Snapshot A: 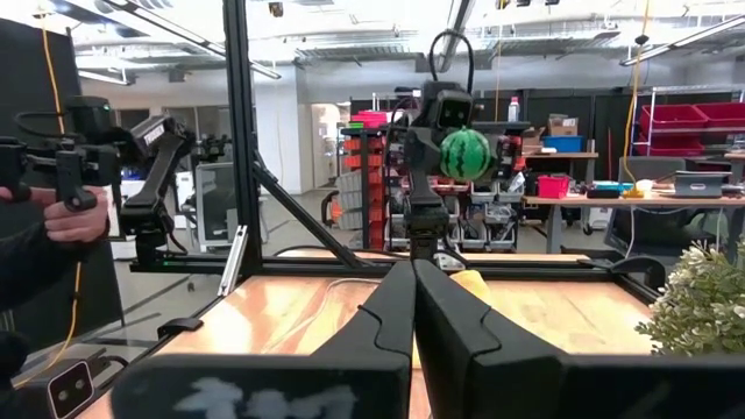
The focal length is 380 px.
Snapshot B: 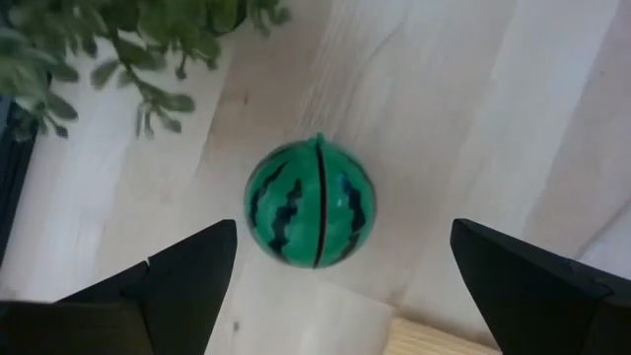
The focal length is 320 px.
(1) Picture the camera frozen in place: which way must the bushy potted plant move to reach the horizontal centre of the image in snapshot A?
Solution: left
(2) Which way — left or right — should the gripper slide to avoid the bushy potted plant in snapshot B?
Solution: right
